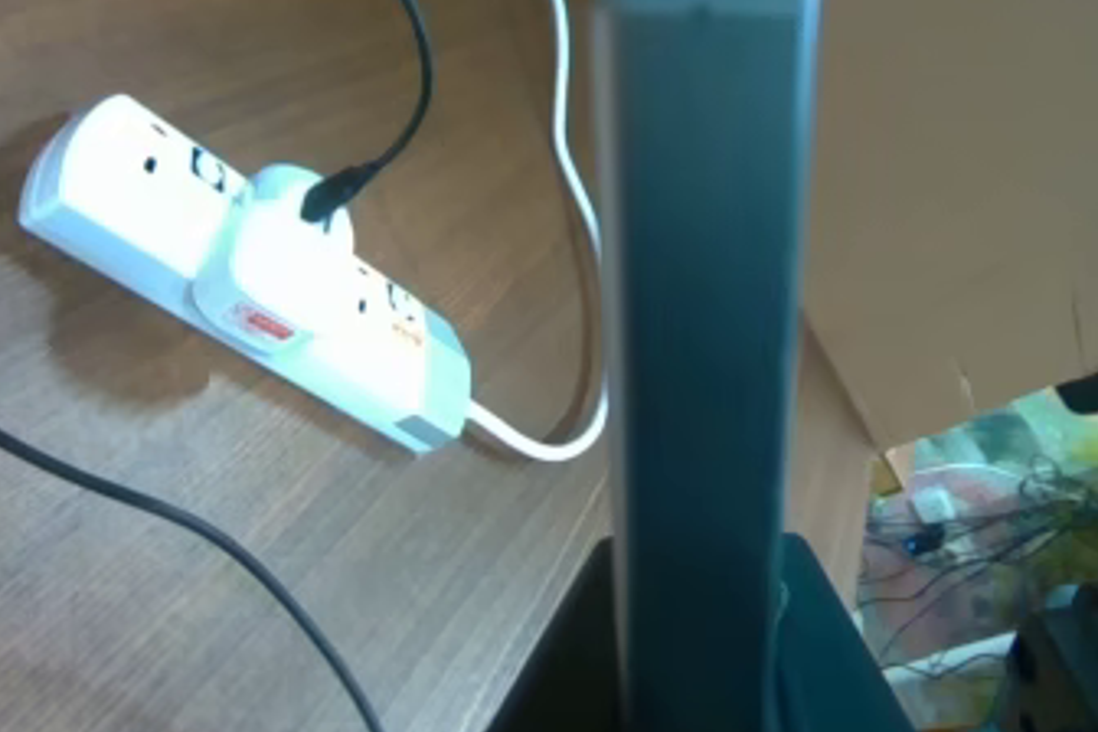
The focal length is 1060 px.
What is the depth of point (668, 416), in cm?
5.6
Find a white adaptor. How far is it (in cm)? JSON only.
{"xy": [187, 230], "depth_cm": 39.1}
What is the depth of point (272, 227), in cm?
38.7
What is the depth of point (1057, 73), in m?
0.870
